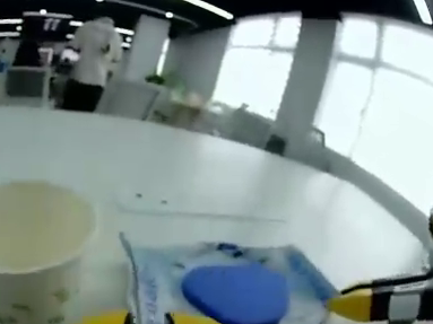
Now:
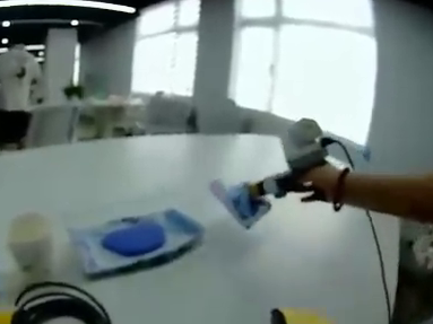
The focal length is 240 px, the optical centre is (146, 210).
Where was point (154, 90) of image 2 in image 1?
[237, 103]
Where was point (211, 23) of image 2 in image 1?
[308, 49]
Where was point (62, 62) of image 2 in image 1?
[148, 52]
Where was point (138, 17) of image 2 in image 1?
[234, 25]
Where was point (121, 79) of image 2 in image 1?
[205, 83]
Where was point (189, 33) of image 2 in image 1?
[284, 54]
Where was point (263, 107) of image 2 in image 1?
[345, 151]
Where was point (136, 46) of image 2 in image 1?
[226, 54]
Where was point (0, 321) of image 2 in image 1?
on the gripper
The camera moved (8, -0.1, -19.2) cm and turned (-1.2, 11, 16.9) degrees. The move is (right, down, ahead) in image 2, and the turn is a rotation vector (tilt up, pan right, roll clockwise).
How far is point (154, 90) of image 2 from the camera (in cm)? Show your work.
Same point in image 1: (237, 103)
Lens distortion: too large to triangulate
Depth by eye ≈ 374.2 cm
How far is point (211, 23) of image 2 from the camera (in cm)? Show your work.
Same point in image 1: (308, 49)
Lens distortion: too large to triangulate
Depth by eye ≈ 233.3 cm
